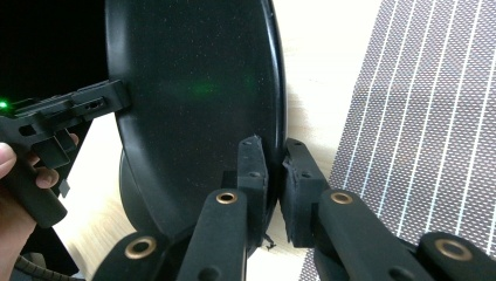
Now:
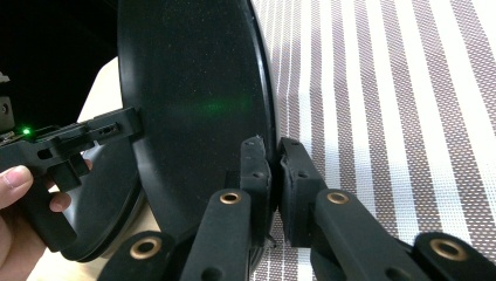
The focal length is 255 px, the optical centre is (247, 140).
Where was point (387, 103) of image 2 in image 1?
out of view
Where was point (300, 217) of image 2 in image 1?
on the gripper
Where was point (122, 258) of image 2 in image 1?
on the gripper
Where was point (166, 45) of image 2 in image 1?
moved
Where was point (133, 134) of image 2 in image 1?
moved
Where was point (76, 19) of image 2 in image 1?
out of view
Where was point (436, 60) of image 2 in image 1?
out of view
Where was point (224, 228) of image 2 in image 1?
on the gripper
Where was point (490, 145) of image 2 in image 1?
out of view
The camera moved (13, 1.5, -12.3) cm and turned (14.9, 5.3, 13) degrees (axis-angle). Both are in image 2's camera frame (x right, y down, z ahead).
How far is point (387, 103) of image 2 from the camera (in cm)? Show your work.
In image 1: out of view, so can't triangulate
Depth by eye ≈ 19.2 cm
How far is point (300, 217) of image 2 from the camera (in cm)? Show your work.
In image 1: it moves with the camera, so can't triangulate
Depth by eye ≈ 7.7 cm
